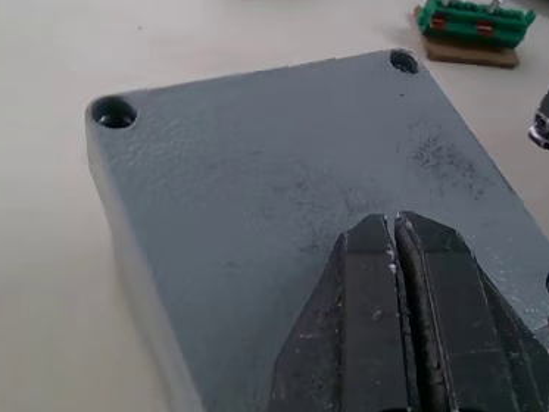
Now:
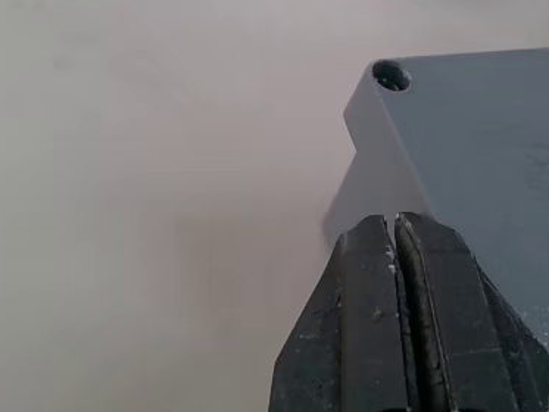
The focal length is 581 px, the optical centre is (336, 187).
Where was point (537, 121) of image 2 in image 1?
[292, 146]
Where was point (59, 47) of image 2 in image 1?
out of view
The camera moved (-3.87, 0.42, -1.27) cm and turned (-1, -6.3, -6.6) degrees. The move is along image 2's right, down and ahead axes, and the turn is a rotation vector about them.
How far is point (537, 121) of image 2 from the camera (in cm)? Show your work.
Match in image 1: (292, 146)
Lens distortion: small
Corrected for the turn = (292, 146) rotated by (1, 6.3, 6.6) degrees = (361, 135)
Parallax in x = 361 - 537 = -176 px
Pixels from centre = 361 - 336 = 25 px
Depth = (focal length · move right - pixels from centre · move ahead) / parallax = (581 · (-3.87) - 25 · (-1.27)) / (-176) = (-2248.47 - (-31.75)) / (-176) = -2216.72 / (-176) = 12.6 cm
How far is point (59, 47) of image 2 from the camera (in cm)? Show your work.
Match in image 1: out of view, so can't triangulate
Depth by eye ≈ 17.5 cm
